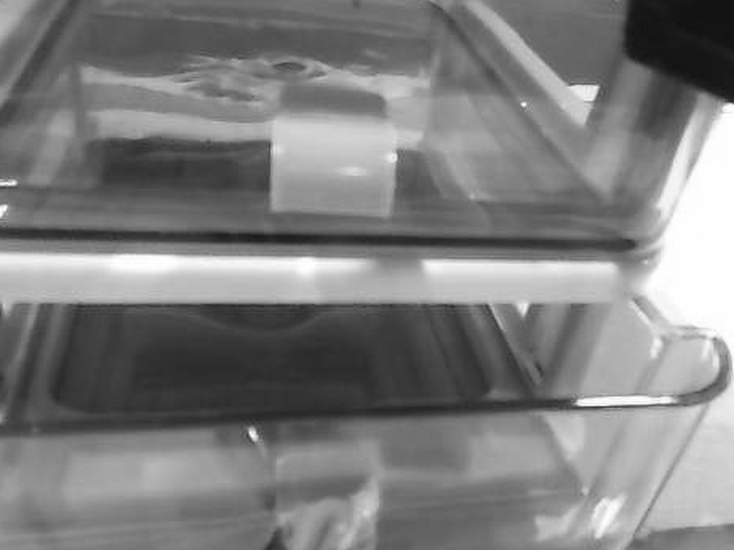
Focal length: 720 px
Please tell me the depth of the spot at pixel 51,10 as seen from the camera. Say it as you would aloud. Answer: Nine centimetres
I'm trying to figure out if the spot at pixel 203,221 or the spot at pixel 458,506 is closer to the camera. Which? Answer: The spot at pixel 203,221
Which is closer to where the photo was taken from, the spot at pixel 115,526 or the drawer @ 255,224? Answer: The drawer @ 255,224
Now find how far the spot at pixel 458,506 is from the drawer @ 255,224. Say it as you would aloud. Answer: Seven centimetres
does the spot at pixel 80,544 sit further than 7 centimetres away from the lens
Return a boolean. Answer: True
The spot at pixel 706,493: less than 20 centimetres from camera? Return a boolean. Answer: True
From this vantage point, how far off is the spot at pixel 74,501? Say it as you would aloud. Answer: Thirteen centimetres
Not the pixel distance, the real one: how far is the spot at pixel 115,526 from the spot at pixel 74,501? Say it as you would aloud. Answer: One centimetre
